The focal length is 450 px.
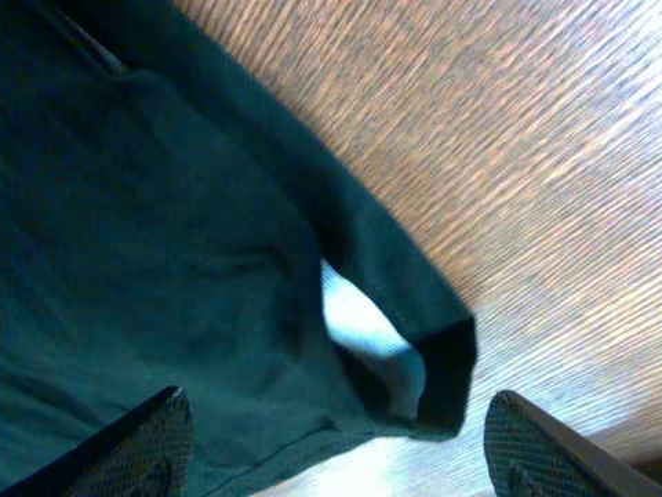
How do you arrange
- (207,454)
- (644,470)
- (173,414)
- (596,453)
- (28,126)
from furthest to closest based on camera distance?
(207,454), (644,470), (28,126), (173,414), (596,453)

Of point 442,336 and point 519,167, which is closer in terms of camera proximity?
point 519,167

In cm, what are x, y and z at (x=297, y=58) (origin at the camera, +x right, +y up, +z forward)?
(-0.9, 5.0, 11.7)

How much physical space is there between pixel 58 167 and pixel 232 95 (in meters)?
0.07

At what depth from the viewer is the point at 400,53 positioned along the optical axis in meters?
0.11

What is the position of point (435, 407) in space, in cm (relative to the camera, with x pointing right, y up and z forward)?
(3.9, -5.9, 16.5)

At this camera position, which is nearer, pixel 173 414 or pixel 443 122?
pixel 173 414

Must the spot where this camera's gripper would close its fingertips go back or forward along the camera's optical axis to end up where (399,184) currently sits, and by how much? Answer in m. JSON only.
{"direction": "forward", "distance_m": 0.036}

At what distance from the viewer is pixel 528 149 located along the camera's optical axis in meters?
0.12

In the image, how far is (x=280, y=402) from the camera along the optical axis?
0.19 m

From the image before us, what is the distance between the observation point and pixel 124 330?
0.19 m

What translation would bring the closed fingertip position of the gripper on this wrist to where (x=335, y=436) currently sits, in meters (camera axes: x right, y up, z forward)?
(0.001, -0.053, 0.112)

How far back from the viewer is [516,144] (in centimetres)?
11.6

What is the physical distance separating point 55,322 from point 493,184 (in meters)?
0.18

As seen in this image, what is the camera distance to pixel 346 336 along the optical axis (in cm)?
17.2

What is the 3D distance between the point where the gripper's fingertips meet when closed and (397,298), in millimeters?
66

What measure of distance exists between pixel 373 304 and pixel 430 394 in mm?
42

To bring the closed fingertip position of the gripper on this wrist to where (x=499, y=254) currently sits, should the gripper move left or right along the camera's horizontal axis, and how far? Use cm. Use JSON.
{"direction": "right", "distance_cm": 5.0}

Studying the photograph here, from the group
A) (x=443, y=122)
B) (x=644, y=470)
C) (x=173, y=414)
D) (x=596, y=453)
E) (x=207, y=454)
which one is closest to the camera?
(x=596, y=453)

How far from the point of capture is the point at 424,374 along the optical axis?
0.17m

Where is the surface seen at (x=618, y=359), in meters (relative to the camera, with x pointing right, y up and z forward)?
(0.097, -0.038, 0.149)

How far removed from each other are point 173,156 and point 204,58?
0.03 m

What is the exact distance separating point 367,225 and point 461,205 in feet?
0.10

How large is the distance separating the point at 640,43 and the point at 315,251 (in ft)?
0.34

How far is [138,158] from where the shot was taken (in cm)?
14.4

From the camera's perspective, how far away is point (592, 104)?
0.347 ft

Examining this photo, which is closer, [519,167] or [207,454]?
[519,167]
